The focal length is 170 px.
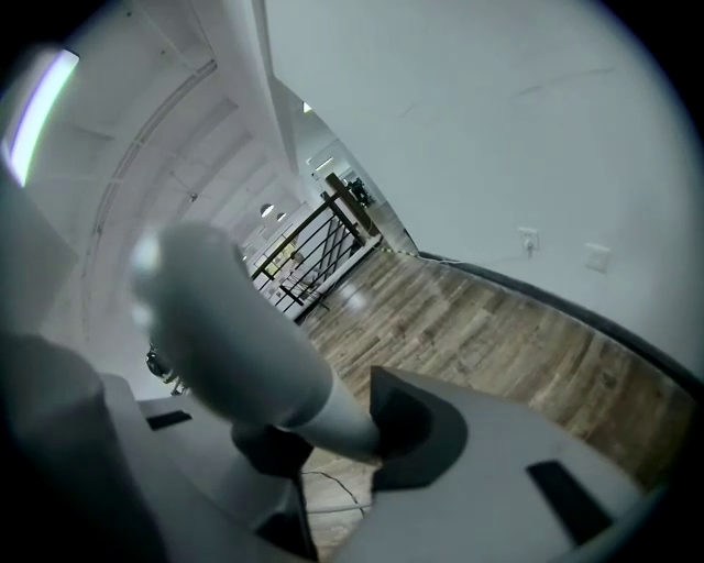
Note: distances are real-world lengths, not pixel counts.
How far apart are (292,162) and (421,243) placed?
10.082 ft

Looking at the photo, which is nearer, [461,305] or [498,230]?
[498,230]

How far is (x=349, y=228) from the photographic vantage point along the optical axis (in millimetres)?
2456

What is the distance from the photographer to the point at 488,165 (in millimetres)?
429

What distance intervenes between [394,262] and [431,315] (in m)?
0.908

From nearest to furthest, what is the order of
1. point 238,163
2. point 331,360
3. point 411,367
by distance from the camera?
point 411,367 → point 331,360 → point 238,163

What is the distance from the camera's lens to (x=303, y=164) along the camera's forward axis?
368.7cm

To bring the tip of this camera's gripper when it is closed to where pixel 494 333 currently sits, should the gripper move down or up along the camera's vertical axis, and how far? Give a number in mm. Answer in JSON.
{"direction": "down", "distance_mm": 198}

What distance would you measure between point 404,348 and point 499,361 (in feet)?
1.818

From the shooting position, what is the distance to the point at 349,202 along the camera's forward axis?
227.8 centimetres

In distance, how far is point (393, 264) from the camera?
1.809m

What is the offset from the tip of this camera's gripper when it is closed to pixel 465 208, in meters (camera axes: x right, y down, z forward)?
(0.563, -0.426, 0.585)

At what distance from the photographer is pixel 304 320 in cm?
237.2

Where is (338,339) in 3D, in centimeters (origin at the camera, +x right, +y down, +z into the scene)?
(-14.5, 53.0, 153.3)

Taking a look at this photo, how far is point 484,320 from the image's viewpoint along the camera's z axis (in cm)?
75.2

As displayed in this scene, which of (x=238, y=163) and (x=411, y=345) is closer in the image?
(x=411, y=345)

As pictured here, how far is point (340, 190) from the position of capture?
7.156 feet

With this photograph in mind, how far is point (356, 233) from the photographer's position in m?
2.511

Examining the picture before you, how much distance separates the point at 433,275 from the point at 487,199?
0.785 m

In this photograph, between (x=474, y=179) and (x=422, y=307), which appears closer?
(x=474, y=179)

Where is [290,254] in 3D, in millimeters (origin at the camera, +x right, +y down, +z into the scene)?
(-935, -436, 2382)

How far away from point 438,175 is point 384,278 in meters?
1.157

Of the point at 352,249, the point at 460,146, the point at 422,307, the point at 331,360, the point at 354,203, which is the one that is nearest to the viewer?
the point at 460,146

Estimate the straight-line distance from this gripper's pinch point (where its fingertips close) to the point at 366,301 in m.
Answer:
1.552

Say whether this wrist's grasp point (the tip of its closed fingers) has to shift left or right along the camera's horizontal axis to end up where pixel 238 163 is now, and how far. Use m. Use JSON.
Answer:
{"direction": "left", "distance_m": 2.865}

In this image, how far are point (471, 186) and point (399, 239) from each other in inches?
62.36

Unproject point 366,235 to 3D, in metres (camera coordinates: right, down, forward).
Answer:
(0.218, -0.778, 2.641)
